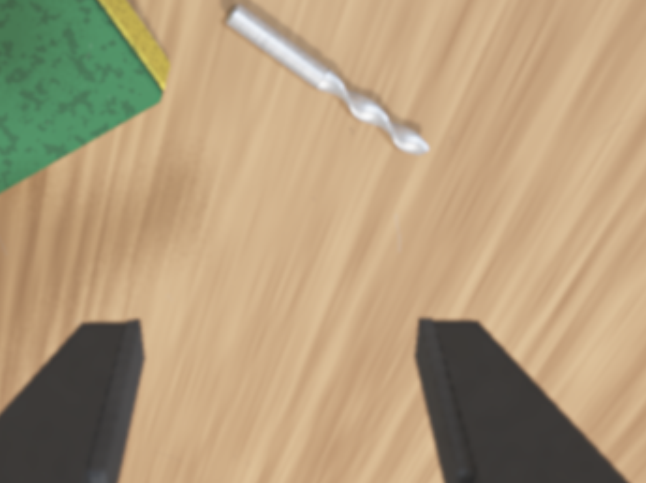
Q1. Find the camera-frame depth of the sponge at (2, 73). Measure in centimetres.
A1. About 22.3 cm

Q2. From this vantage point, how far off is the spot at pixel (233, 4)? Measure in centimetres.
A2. About 24.5 cm

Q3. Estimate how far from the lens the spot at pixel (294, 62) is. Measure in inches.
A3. About 9.8 in

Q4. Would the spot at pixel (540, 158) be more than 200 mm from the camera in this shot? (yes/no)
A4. Yes

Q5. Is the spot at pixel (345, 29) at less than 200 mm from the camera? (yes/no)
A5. No

